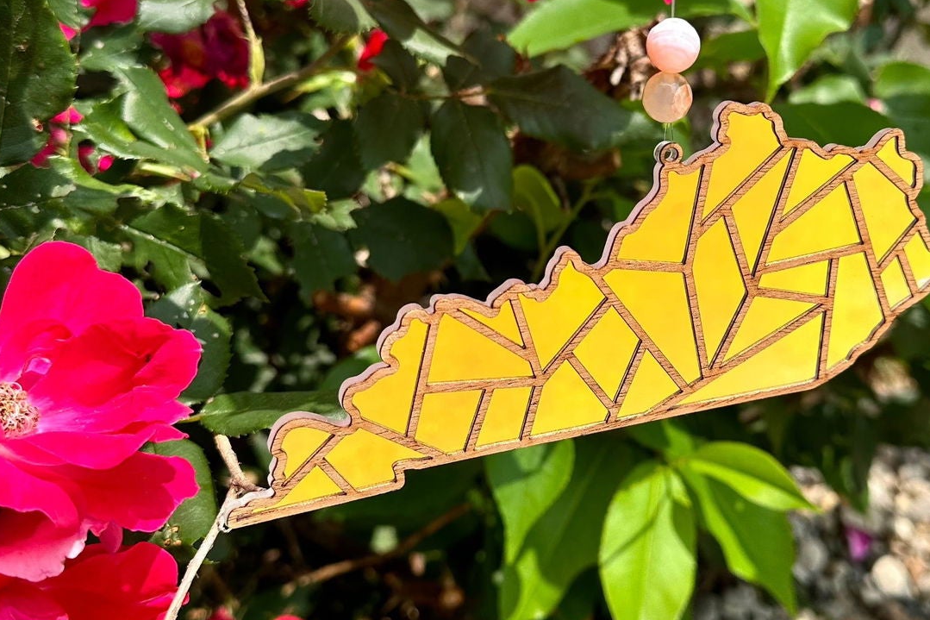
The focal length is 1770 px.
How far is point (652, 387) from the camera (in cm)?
33.0
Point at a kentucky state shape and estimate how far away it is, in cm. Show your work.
Pixel: (634, 315)
Edge pixels: (227, 513), (916, 193)
Apparent size = sqrt((916 - 227)**2 + (513 - 193)**2) = 760 px
True size ~ 14.0 cm
Distance = focal length * true size / apparent size = 1770 * 14.0 / 760 = 32.6 cm
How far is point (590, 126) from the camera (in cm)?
40.3
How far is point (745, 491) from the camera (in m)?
0.486
